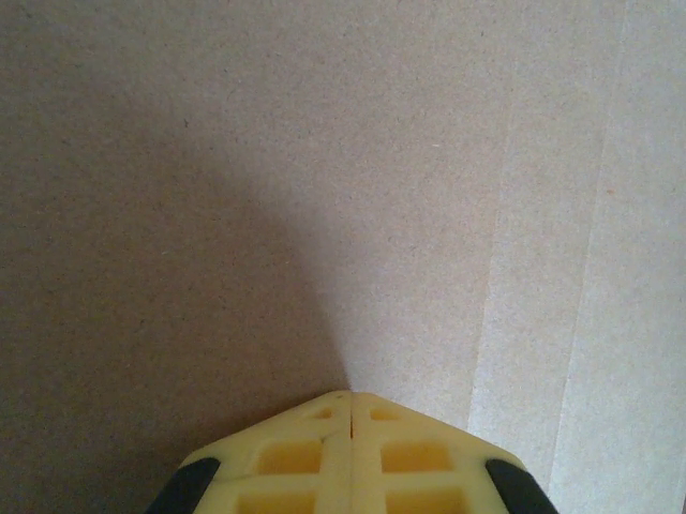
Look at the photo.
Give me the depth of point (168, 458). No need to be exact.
about 8 cm

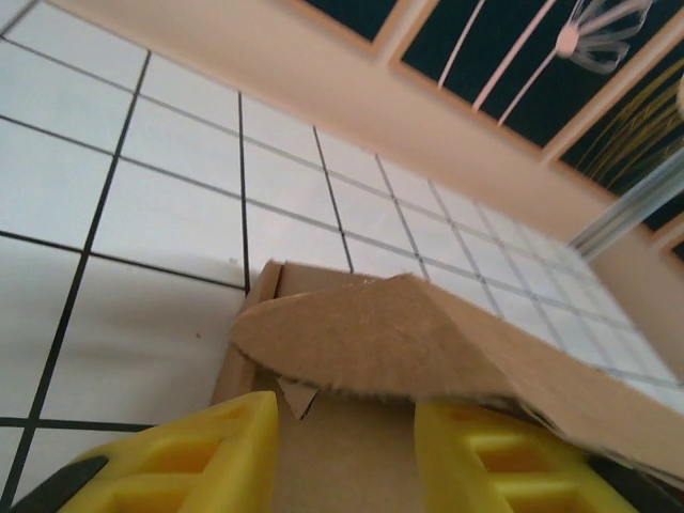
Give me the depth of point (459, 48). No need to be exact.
about 54 cm

